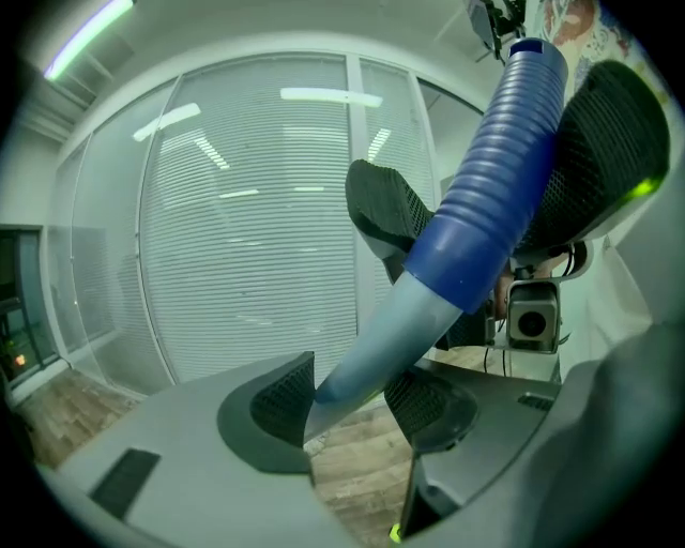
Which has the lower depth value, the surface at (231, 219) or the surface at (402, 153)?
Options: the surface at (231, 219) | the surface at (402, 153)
the surface at (231, 219)
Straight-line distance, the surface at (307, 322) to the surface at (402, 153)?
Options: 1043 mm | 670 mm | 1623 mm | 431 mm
1043 mm
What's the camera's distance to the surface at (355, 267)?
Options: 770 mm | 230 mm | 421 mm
770 mm
